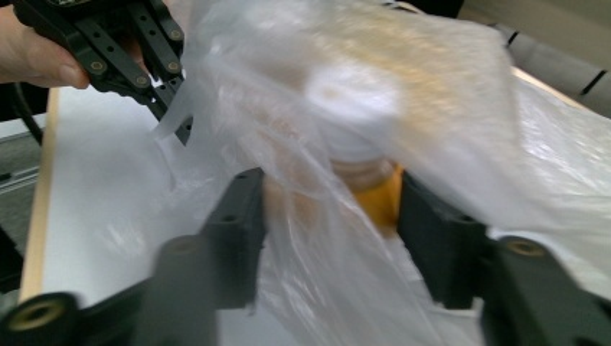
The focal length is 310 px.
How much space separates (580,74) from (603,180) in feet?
5.865

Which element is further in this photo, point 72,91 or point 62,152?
point 72,91

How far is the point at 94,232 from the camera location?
9.98 inches

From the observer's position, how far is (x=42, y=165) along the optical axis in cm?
31.6

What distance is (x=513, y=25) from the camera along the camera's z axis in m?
1.355

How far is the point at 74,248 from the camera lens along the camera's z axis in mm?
244

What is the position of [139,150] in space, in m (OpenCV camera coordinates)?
(-0.167, -0.022, 0.314)

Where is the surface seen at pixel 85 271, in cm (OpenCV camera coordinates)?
(-16.3, 7.4, 23.1)

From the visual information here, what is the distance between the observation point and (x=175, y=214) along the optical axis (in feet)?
0.863

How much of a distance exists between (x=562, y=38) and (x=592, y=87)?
18.60 inches

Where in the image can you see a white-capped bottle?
(378, 195)

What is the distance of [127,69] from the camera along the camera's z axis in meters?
0.172

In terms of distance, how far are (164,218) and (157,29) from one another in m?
0.148

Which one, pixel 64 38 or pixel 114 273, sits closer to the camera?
pixel 64 38

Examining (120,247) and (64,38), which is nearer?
(64,38)

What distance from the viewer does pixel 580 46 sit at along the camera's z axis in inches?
46.47

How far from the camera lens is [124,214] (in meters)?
0.264
